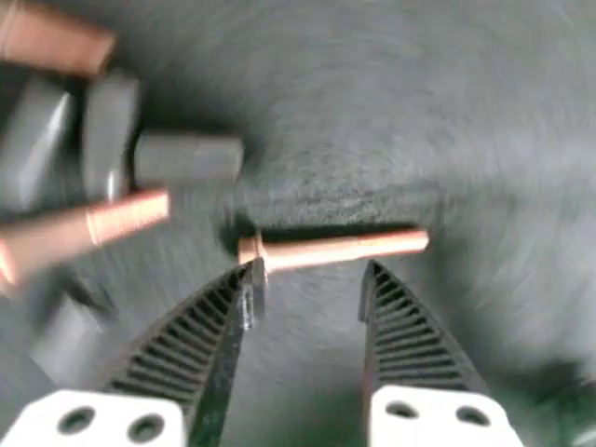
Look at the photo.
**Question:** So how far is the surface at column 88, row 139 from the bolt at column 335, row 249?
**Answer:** Around 9.3 cm

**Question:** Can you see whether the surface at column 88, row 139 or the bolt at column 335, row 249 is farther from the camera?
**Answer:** The bolt at column 335, row 249

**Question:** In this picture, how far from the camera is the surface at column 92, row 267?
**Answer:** Around 16.7 cm

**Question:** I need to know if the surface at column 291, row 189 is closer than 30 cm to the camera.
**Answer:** Yep

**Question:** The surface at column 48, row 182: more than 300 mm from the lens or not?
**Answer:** Nope

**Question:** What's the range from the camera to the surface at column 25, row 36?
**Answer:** Around 13.1 cm

